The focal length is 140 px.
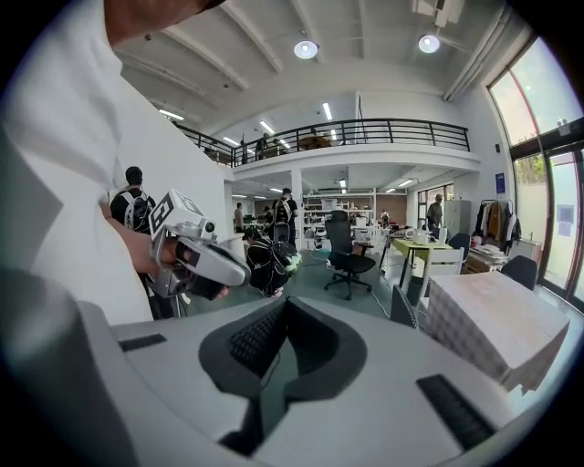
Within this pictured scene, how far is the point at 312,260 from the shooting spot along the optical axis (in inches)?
128.90

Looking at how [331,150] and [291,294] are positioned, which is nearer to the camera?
[291,294]

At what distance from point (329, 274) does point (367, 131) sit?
12.300 feet

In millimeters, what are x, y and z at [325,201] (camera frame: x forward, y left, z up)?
(3699, -957, 798)

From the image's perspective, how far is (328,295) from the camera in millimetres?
1783

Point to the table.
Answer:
(497, 327)

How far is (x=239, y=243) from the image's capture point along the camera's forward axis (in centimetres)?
258.9

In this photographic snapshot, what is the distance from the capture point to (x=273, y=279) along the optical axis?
1476 millimetres

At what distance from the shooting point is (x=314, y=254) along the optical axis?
376.3cm

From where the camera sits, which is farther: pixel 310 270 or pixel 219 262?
pixel 310 270

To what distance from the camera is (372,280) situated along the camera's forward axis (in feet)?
6.69

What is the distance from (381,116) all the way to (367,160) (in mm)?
2055

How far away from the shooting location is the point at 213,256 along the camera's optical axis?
144 mm

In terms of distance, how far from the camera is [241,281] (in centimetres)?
14.4

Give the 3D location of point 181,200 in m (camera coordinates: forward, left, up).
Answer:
(0.175, 0.165, 0.045)

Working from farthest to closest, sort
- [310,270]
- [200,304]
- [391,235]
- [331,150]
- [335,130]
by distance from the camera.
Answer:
[335,130] > [331,150] > [310,270] > [391,235] > [200,304]

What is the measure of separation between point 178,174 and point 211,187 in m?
0.74

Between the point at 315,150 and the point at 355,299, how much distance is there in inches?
133.46
